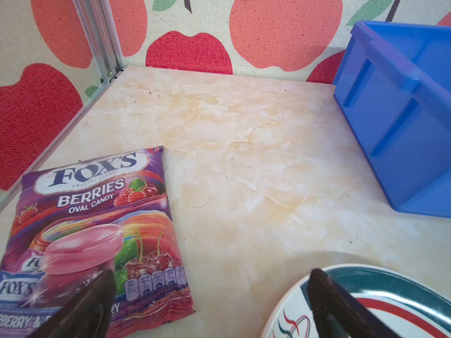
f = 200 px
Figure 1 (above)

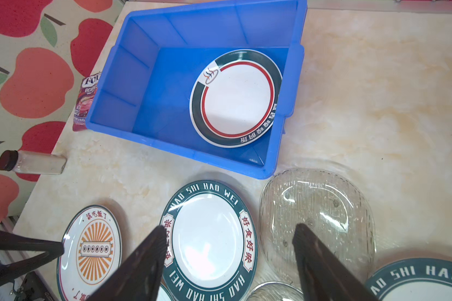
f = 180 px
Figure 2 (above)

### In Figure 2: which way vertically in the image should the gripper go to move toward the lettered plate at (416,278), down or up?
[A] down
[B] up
[A]

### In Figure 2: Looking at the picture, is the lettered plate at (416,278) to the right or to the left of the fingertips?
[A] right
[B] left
[A]

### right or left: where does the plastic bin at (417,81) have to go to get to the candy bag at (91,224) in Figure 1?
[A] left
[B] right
[A]

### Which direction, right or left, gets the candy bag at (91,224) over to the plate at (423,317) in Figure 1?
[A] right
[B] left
[A]

